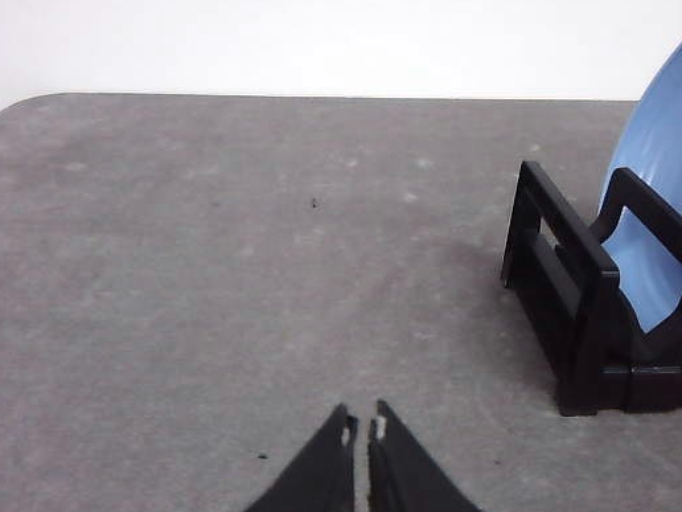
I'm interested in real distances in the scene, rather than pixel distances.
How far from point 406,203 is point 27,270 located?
0.269 m

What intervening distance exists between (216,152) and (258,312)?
262mm

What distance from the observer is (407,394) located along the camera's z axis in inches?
11.42

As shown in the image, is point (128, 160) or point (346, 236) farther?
point (128, 160)

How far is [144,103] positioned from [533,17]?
44.1cm

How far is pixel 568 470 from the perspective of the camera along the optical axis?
24.9 cm

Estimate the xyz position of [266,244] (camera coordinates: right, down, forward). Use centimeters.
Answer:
(-5.2, -0.8, 41.8)

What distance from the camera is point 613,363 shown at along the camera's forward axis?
0.900 ft

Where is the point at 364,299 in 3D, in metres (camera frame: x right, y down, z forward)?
(0.014, 0.026, 0.360)

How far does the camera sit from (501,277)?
0.375 metres

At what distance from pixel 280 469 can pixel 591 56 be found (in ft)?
2.006

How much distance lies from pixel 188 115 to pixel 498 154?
33.1 cm

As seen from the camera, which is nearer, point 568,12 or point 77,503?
point 77,503

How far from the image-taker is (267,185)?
1.651 ft

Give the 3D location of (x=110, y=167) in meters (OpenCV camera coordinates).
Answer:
(-0.201, -0.077, 0.537)

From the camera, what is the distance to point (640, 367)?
0.888ft

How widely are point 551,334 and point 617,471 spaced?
0.075 meters

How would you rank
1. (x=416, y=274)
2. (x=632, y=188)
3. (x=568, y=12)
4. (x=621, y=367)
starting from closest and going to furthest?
1. (x=621, y=367)
2. (x=632, y=188)
3. (x=416, y=274)
4. (x=568, y=12)

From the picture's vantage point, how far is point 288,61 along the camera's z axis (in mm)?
699

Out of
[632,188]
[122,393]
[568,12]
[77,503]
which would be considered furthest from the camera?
[568,12]

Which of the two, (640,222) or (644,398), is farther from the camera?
(640,222)

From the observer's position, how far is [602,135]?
1.948 ft

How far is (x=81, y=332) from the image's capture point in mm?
337
